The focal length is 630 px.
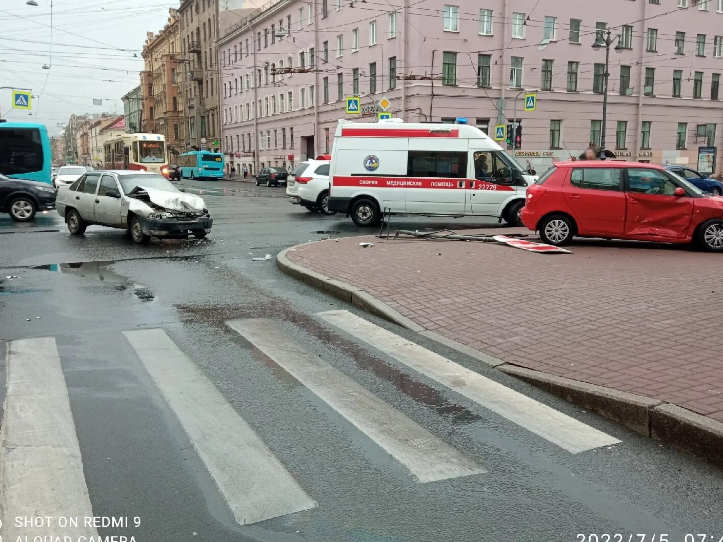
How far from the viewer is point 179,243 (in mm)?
13586

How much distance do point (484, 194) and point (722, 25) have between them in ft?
134

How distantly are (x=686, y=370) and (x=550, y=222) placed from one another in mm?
7673

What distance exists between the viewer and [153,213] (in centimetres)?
1307

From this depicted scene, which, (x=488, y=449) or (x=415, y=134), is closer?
(x=488, y=449)

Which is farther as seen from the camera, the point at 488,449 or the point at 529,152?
the point at 529,152

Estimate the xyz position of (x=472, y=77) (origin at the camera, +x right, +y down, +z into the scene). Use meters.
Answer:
(6.59, -11.55, 37.58)

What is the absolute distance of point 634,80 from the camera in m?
43.1

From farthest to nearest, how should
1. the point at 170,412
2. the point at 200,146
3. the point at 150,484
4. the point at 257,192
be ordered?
the point at 200,146 > the point at 257,192 > the point at 170,412 > the point at 150,484

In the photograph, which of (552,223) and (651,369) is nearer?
(651,369)

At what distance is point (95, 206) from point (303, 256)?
243 inches

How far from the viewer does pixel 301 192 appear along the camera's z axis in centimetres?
2078

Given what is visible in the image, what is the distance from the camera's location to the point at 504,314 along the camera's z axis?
22.6 ft

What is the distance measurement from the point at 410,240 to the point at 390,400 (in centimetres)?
852

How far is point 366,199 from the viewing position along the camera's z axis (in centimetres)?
1674

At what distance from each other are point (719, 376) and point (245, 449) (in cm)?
352

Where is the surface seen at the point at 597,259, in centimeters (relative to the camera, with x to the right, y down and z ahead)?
(390, -18, 1046)

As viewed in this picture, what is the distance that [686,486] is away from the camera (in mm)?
3566

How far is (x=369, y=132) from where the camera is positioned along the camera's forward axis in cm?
1632

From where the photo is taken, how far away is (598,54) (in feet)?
137

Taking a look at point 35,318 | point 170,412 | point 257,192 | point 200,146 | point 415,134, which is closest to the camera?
point 170,412

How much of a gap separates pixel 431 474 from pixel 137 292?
243 inches

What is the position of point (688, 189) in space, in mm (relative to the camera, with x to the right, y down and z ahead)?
(6000, -1493, 11615)
